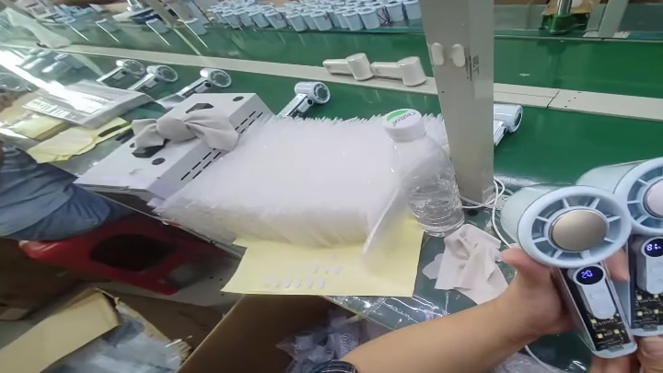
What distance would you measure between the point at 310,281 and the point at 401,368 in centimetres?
21.9

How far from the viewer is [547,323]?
14.8 centimetres

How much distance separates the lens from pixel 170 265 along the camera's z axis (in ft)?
5.858

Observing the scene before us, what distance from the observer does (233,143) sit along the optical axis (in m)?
0.519

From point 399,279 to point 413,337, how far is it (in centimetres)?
12.8

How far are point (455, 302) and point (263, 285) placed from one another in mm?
279

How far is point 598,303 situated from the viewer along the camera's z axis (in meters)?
0.114

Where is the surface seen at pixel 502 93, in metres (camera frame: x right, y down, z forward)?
(0.340, -0.260, 0.564)

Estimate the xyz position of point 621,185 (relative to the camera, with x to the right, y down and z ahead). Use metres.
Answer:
(0.151, -0.006, 0.115)

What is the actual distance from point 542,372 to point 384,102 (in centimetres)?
88.4

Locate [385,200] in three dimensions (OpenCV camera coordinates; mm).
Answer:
(55, 18, 311)

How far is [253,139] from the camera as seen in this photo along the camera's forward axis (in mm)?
517

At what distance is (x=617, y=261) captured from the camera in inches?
4.62

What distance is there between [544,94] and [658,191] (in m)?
0.541

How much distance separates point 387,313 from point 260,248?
25.6cm

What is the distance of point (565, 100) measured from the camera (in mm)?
489

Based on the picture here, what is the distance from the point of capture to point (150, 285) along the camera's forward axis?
1.792 metres

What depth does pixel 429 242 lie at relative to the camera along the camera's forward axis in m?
0.372
